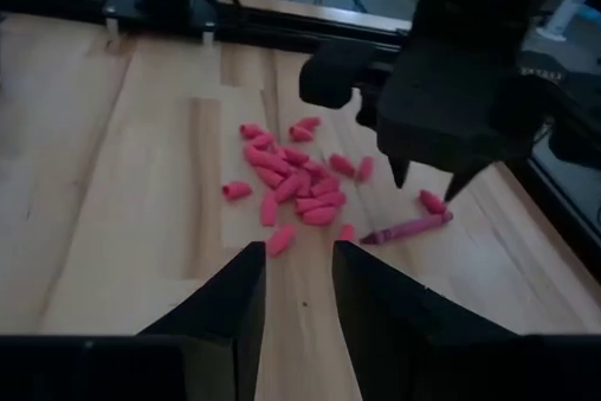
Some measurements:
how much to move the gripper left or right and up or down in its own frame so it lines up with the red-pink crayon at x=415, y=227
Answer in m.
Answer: 0.106 metres right, 0.076 metres down
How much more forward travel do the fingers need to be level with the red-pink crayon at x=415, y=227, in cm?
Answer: ~17.4 centimetres
